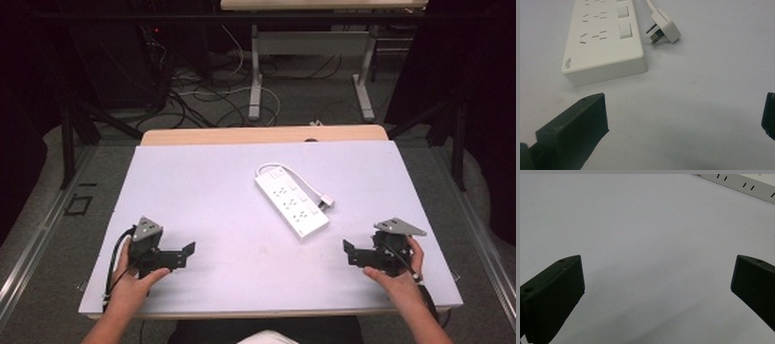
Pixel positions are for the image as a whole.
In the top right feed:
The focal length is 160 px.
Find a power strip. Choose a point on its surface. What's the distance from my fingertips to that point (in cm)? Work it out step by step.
Where the fingertips would meet: pixel (681, 97), depth ≈ 11.2 cm
Power strip: pixel (602, 41), depth ≈ 18.4 cm
Forward = object depth - fingertip depth = 18.4 - 11.2 = 7.2 cm
Right of the fingertips ≈ -8.6 cm
Down from the fingertips ≈ -6.1 cm
Straight-line distance = √(forward² + right² + down²) = √(7.2² + (-8.6)² + (-6.1)²) = 12.8 cm
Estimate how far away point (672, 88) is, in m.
0.170
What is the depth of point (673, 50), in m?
0.204
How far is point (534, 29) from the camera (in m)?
0.247
